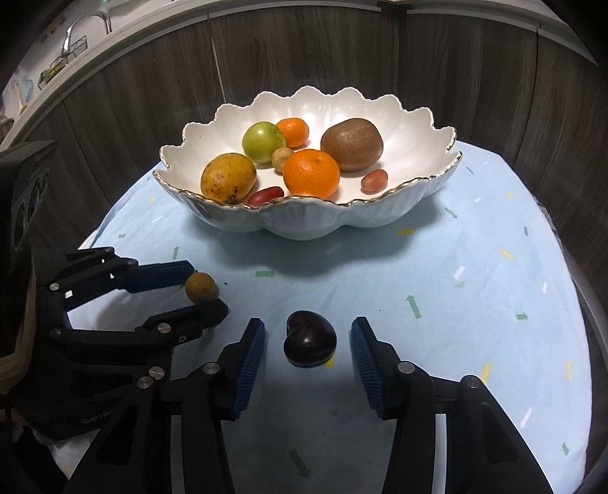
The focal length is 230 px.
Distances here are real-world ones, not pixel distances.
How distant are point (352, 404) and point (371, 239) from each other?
11.7 cm

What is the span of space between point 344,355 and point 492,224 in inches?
7.25

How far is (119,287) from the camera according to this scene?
0.114 meters

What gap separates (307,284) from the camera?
0.499 ft

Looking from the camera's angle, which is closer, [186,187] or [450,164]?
[450,164]

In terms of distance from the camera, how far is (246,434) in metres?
0.094

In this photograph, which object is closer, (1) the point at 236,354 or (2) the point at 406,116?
(1) the point at 236,354

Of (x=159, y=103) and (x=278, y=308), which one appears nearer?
(x=278, y=308)

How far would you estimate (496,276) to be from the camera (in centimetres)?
13.6

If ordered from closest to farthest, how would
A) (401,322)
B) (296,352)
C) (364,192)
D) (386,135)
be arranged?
(296,352)
(401,322)
(364,192)
(386,135)

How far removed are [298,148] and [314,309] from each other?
21.0 centimetres

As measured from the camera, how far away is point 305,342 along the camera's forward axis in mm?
107

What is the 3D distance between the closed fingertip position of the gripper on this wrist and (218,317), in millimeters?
56

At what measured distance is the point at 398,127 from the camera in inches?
9.01

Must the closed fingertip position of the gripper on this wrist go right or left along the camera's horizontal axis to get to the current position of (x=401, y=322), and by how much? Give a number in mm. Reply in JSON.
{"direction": "right", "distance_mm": 55}

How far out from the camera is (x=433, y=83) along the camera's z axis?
0.347 meters

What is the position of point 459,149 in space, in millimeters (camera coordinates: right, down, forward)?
(230, -168, 269)

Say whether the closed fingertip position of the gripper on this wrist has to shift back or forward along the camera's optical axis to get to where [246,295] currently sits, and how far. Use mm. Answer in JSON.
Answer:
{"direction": "forward", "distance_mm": 21}

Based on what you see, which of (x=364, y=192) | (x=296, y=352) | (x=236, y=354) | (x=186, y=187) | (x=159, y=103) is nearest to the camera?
(x=236, y=354)

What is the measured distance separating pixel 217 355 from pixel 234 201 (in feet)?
0.409

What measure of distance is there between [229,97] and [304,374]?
0.538 meters

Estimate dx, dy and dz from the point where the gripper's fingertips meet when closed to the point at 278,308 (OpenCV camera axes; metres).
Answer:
(-0.019, -0.007, 0.013)

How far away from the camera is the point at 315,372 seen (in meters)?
0.115

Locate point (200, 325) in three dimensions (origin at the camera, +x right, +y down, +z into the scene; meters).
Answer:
(-0.059, 0.036, 0.117)

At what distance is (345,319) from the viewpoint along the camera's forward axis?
13.4cm

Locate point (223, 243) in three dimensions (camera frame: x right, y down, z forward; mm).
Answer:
(-69, -15, 184)

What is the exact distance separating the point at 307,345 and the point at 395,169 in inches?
7.71
